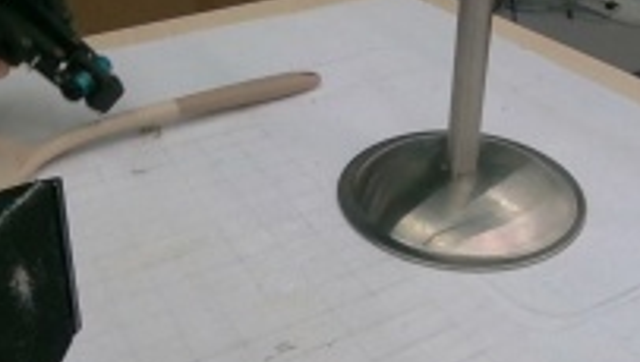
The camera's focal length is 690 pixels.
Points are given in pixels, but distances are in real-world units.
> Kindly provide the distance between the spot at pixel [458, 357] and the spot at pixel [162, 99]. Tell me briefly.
approx 33.8 centimeters
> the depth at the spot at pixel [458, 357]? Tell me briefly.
Roughly 31.2 centimeters from the viewpoint.
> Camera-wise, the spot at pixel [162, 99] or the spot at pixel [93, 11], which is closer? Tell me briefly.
The spot at pixel [162, 99].
